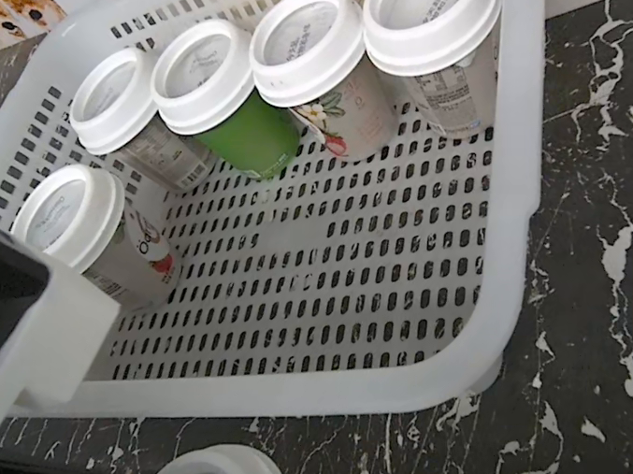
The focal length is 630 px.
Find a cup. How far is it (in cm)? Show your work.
Location: (316, 77)
Endpoints: (264, 97), (369, 61)
Size in the image = √((369 - 264)² + (97 - 61)²) = 111 px
Real size ≈ 6.0 cm
Distance from the camera = focal length × real size / size in the image = 630 × 6.0 / 111 = 34.1 cm
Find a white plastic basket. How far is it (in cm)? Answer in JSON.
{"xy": [347, 294], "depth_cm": 35.0}
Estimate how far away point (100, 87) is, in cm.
43.6
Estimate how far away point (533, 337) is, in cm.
29.7
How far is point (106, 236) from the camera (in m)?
0.351
